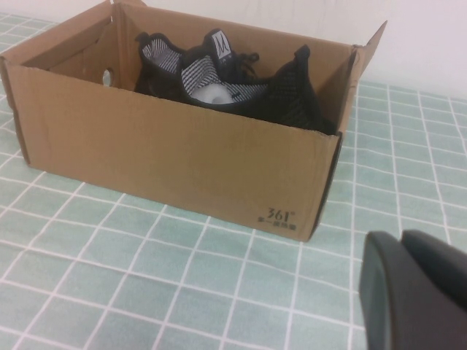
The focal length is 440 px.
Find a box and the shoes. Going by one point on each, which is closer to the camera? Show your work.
Box: pixel (168, 156), depth ≈ 41.2 cm
Shoes: pixel (241, 91), depth ≈ 48.5 cm
Compare the depths: 41.2 < 48.5
Closer: box
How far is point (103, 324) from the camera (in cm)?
32.7
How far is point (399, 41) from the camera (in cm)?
66.3
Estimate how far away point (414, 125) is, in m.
0.611
